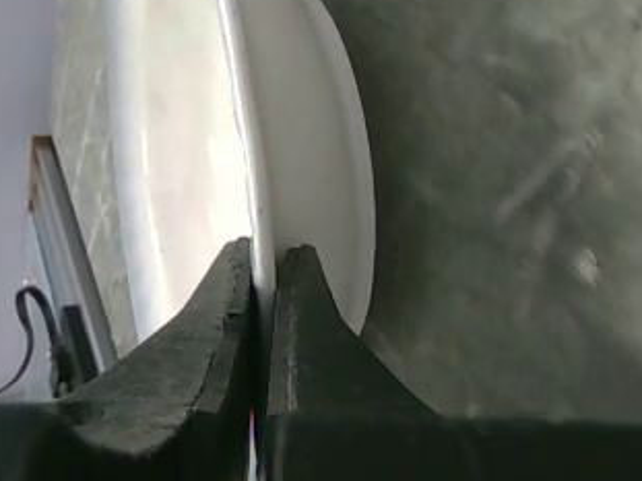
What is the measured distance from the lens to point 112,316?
0.465m

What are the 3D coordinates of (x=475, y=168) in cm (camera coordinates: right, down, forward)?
(3.0, -1.4, 15.9)

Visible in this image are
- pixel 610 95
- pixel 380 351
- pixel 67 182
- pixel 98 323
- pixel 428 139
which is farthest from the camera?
pixel 67 182

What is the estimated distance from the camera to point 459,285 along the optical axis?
0.167m

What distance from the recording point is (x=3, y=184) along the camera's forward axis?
68.7 cm

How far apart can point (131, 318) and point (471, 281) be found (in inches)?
11.46

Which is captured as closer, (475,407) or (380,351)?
(475,407)

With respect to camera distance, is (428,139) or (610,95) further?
(428,139)

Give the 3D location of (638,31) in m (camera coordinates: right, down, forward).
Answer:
(0.048, -0.032, 0.121)

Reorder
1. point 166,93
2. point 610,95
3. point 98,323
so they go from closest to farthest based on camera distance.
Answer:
point 610,95, point 166,93, point 98,323

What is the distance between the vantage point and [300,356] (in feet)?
0.306

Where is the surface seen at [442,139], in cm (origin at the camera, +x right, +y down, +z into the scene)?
(2.5, -2.1, 16.8)

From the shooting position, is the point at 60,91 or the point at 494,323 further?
the point at 60,91

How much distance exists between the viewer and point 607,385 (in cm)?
13.4

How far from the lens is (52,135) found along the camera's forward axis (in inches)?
24.27

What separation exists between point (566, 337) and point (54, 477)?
4.65 inches

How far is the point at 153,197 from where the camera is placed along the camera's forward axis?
0.846 ft

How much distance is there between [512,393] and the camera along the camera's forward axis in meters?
0.155

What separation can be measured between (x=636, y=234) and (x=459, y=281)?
4.7cm

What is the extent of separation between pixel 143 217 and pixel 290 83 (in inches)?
5.35

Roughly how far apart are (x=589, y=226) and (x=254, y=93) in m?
0.058

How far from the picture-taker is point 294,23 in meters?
0.148

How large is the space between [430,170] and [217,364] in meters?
0.094
